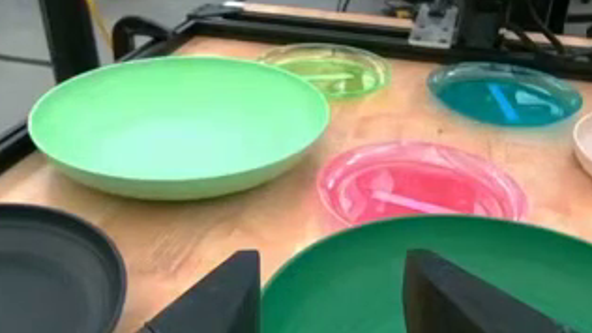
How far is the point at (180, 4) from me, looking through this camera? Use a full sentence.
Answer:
From where the picture was taken, the point at (180, 4) is about 163.5 in away.
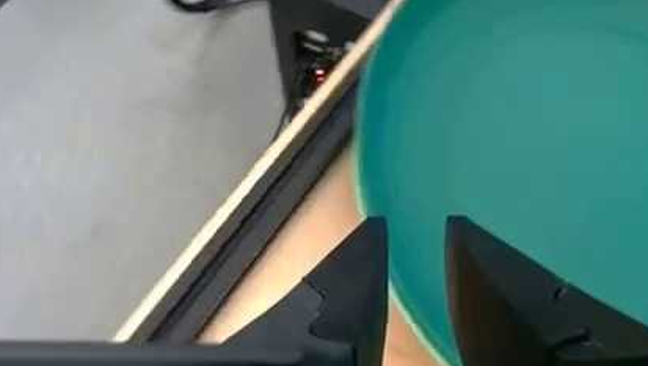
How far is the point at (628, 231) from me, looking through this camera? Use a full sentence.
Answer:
From where the picture was taken, the point at (628, 231) is about 9.1 in away.
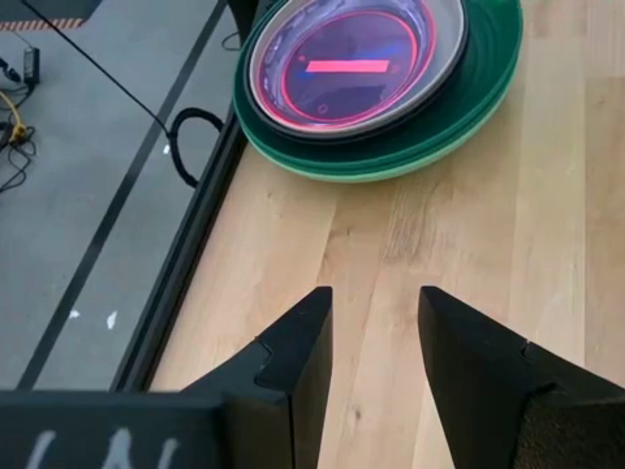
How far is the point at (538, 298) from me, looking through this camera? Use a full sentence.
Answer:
From where the picture was taken, the point at (538, 298) is about 11.0 in away.
